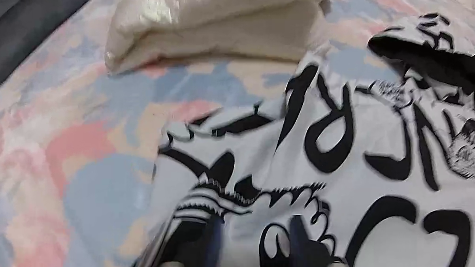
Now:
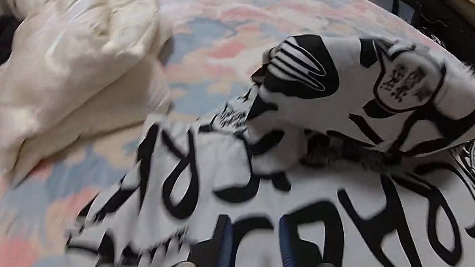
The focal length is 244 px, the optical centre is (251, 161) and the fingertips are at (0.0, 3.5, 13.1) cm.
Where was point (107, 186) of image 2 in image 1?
[234, 106]
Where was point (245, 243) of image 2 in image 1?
[382, 227]
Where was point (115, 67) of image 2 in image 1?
out of view
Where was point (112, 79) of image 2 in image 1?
[280, 1]
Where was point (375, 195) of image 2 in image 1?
out of view
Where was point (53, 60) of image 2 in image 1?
out of view
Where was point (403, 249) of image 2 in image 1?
out of view
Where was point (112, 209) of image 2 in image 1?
[238, 130]
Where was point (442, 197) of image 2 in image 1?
out of view
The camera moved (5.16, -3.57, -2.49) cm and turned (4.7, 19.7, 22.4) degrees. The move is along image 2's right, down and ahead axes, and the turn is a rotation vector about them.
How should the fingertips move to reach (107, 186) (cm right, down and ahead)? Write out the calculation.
Match in image 1: (234, 106)
Lens distortion: too large to triangulate
Depth by eye ≈ 22.7 cm
Right of the camera ≈ -15.4 cm
Down from the camera ≈ 2.7 cm
From the fingertips = (right, down, depth) - fingertips = (-15.4, 2.7, 22.7) - (0.0, 3.5, 13.1) = (-15.4, -0.8, 9.6) cm
Between the fingers? no
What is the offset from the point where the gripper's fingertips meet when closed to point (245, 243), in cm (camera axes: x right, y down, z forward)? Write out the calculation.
Match in image 1: (382, 227)
Lens distortion: too large to triangulate
Depth by eye ≈ 18.0 cm
Right of the camera ≈ -0.4 cm
Down from the camera ≈ 6.4 cm
From the fingertips = (right, down, depth) - fingertips = (-0.4, 6.4, 18.0) - (0.0, 3.5, 13.1) = (-0.4, 2.9, 4.9) cm
Between the fingers? no
